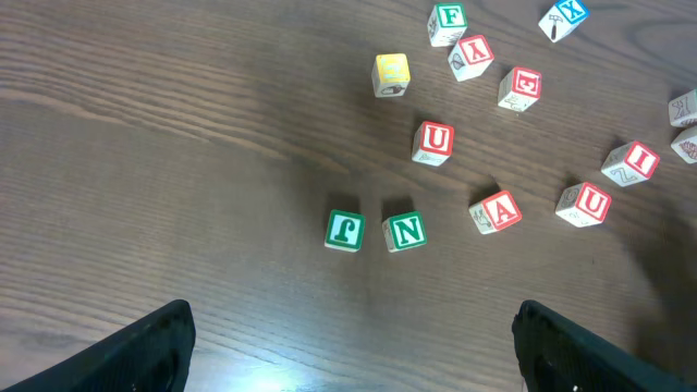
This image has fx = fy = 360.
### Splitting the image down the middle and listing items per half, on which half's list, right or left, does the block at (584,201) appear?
right

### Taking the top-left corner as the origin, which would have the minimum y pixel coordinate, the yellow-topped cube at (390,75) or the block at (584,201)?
the yellow-topped cube

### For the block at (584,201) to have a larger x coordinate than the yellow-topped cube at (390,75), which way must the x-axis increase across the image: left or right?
right

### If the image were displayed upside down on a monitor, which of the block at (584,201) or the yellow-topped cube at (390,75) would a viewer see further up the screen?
the block

